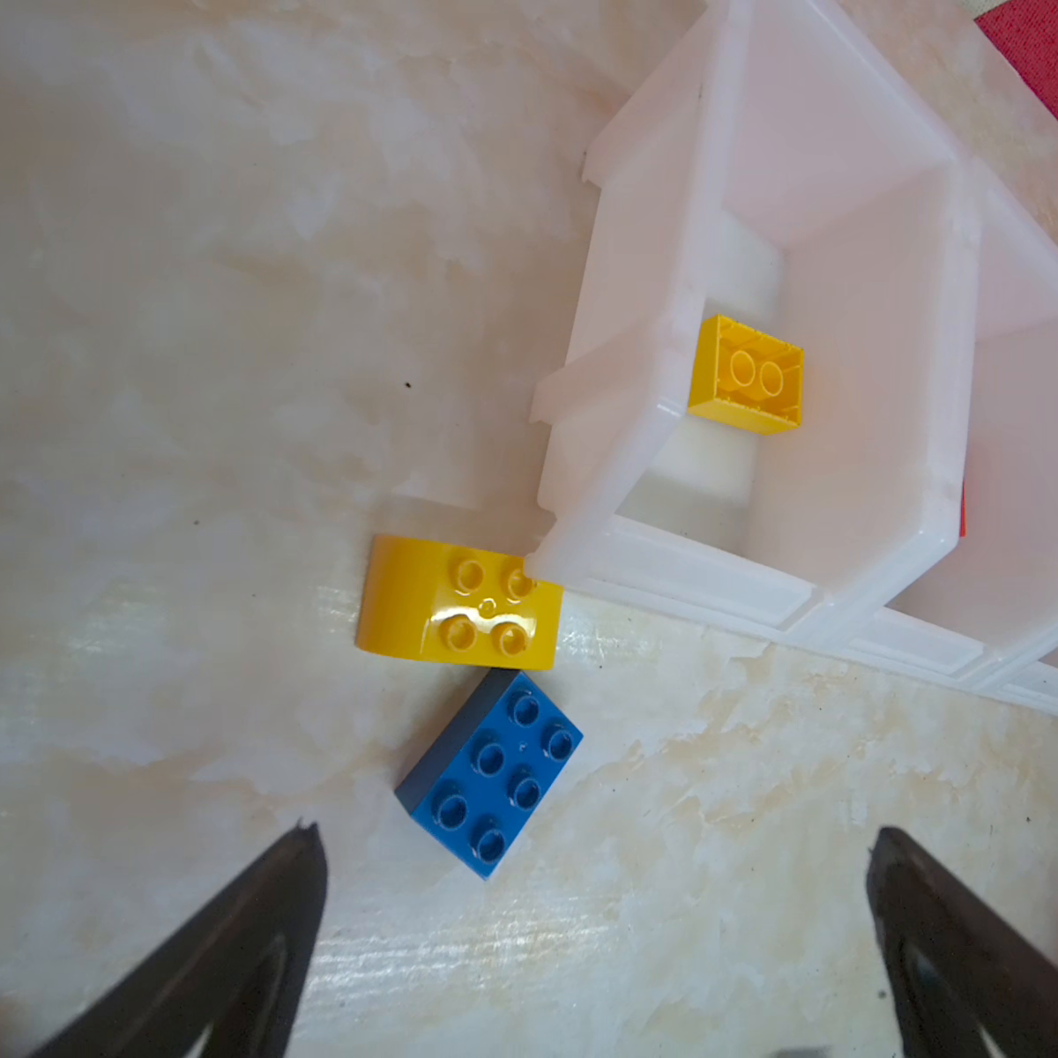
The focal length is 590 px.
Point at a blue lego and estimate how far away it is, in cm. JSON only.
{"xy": [475, 787], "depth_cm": 17.3}
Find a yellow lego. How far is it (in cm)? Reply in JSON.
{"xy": [451, 604], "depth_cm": 17.1}
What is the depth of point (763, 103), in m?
0.209
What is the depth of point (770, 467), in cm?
25.5
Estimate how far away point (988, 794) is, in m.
0.354
